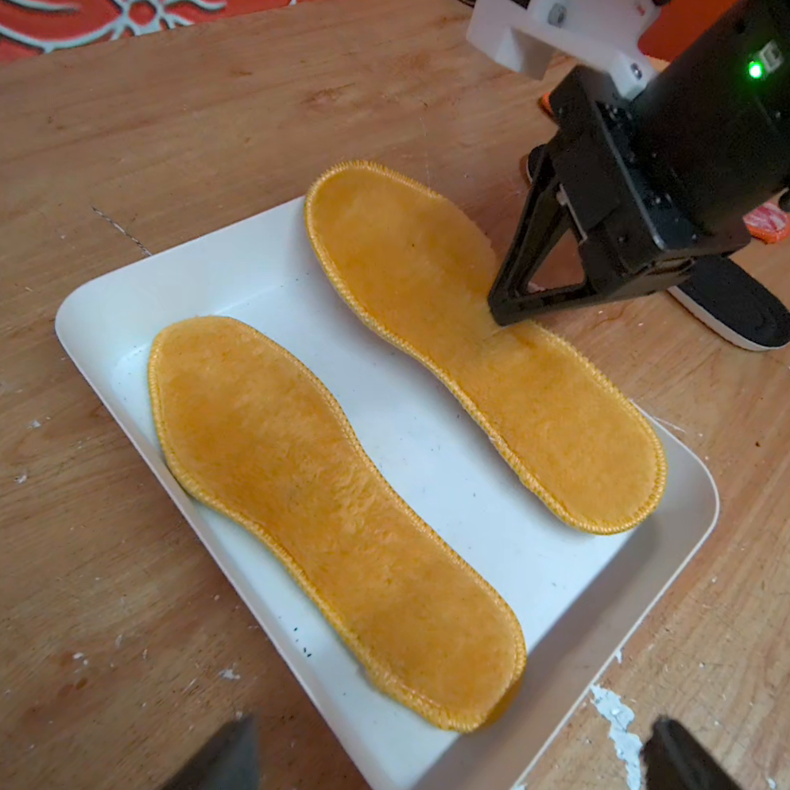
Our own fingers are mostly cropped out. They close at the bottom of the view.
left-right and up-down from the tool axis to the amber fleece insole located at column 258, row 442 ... 0.087 metres to the left, 0.025 metres down.
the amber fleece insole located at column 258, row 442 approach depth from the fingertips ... 0.160 metres.
